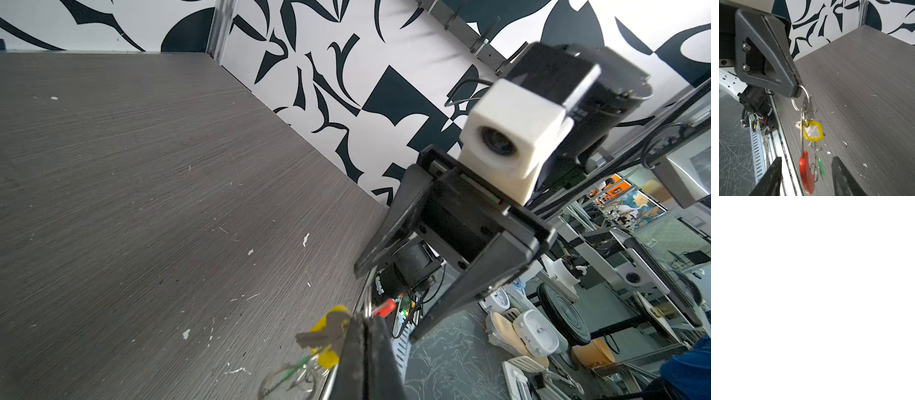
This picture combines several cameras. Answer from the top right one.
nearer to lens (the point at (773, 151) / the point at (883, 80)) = the point at (773, 151)
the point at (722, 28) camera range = 90 mm
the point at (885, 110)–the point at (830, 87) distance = 219 mm
